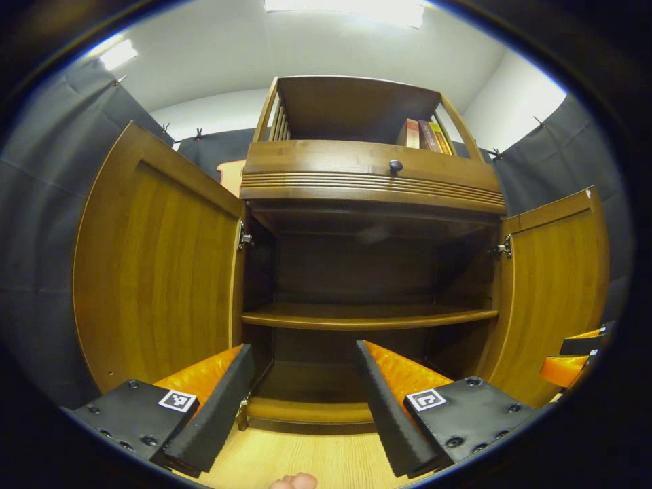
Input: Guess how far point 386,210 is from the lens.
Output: about 389 millimeters
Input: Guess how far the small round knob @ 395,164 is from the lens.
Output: about 370 millimeters
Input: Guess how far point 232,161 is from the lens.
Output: about 958 millimeters
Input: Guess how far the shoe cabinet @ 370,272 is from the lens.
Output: about 691 millimeters
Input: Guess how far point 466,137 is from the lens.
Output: about 446 millimeters
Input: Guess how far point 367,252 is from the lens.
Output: about 696 millimeters
